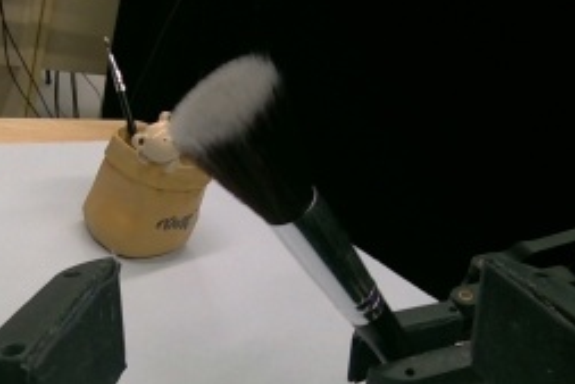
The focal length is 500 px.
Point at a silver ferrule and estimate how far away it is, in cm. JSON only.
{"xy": [312, 237], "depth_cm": 11.5}
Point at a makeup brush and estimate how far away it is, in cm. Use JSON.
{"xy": [232, 123], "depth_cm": 9.1}
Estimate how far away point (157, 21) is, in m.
1.318
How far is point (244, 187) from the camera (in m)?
0.100
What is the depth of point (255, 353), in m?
0.323
